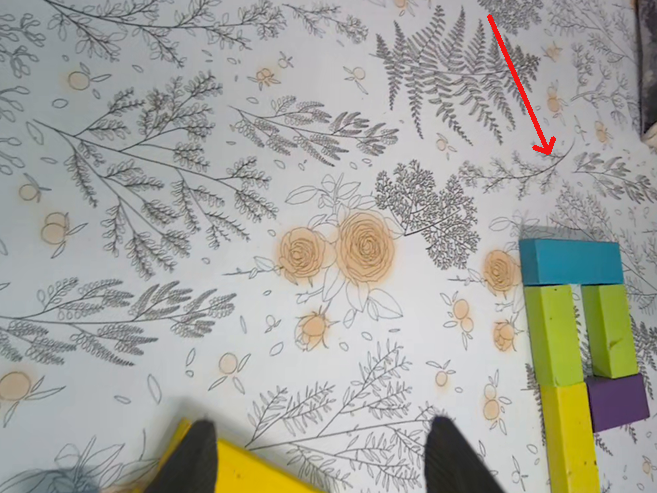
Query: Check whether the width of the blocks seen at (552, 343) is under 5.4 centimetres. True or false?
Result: True.
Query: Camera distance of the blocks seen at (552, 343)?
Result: 29.4 centimetres.
